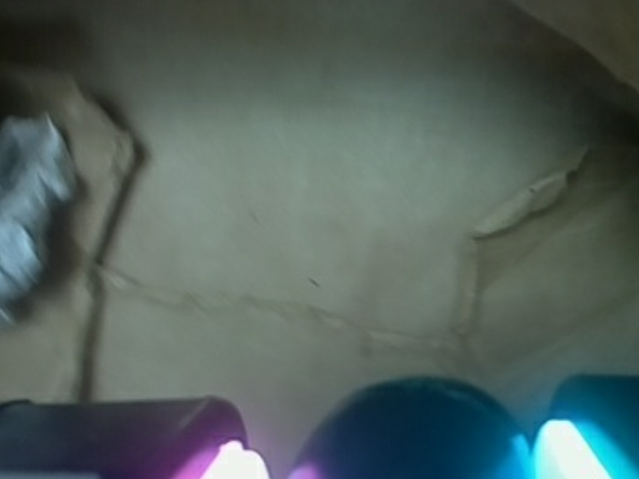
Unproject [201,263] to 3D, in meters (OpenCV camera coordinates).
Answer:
(-0.034, 0.007, 0.174)

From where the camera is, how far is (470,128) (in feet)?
0.540

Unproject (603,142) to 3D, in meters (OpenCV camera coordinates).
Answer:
(0.078, -0.027, 0.159)

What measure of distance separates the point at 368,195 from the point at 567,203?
5.5 cm

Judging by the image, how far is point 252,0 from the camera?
15.8cm

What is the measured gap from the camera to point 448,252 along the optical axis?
0.551ft

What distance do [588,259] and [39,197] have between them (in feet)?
0.479

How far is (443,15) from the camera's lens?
15.5 centimetres

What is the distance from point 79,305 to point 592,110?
154 millimetres

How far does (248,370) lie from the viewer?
6.89 inches

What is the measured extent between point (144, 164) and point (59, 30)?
4.3 centimetres

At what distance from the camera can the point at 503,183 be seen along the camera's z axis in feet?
0.541

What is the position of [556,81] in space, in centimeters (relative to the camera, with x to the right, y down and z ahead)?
(6.5, -4.4, 16.0)

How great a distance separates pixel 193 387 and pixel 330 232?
0.059 meters

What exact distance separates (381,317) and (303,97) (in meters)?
0.066

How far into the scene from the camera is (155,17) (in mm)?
164

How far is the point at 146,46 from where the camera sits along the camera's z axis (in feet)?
0.554

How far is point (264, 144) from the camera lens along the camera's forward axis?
0.171m

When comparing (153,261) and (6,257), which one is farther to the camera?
(153,261)
